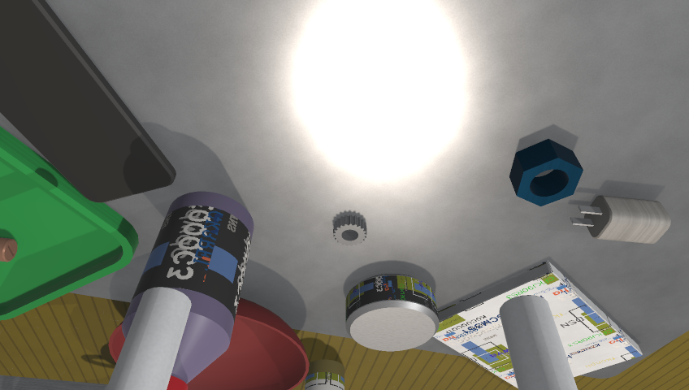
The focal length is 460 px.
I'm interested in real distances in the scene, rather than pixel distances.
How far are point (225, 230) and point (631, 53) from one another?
0.280 metres

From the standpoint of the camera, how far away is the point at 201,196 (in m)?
0.339

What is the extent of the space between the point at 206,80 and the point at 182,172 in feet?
0.270

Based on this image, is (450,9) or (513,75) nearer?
(450,9)

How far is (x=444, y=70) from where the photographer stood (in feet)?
0.891

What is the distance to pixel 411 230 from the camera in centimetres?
37.1

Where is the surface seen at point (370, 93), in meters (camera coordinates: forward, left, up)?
(0.283, -0.016, 0.063)

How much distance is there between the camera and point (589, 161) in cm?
31.8

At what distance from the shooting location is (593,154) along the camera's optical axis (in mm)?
314

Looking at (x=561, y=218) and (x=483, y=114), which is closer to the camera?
(x=483, y=114)

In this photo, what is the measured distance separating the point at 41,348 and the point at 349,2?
52.3 centimetres

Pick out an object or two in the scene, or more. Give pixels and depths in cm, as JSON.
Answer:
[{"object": "charger", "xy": [625, 219], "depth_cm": 32.3}, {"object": "phone", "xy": [72, 108], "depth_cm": 28.4}, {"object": "nut", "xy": [549, 182], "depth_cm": 32.1}, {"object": "book", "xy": [570, 313], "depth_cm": 43.0}, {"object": "bottle", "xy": [202, 271], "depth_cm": 29.5}, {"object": "gear", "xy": [349, 225], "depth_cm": 35.3}]

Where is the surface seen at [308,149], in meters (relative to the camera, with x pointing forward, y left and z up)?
(0.314, 0.025, 0.032)

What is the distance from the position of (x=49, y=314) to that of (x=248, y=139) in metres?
0.326

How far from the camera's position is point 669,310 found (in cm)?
44.7

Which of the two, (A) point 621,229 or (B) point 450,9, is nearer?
(B) point 450,9

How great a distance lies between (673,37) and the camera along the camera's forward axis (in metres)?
0.256

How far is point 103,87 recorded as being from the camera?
274mm
